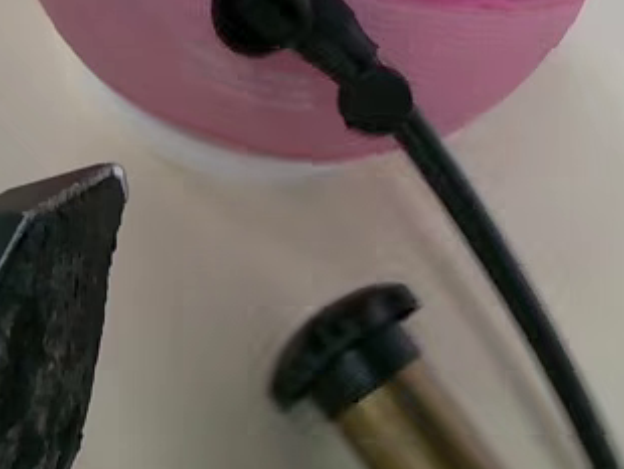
Q: Tell me how far into the scene the spot at pixel <321, 61> sits, measured from the camera.
A: The spot at pixel <321, 61> sits about 15.1 cm away.
Q: What's the distance from my viewpoint to the spot at pixel <488, 23>?
A: I'd say 17.5 cm.
Q: Range to the spot at pixel <411, 383>?
A: The camera is 21.4 cm from the spot at pixel <411, 383>.
Q: Estimate the depth separation of the spot at pixel <286, 457> relative to the spot at pixel <59, 439>.
A: About 13.8 cm further away.
Q: So how far away from us is the spot at pixel <276, 409> in this picture?
A: It's about 22.4 cm away.
Q: Please tell me the depth of the spot at pixel <335, 341> as seen from the camera.
A: 20.5 cm from the camera.
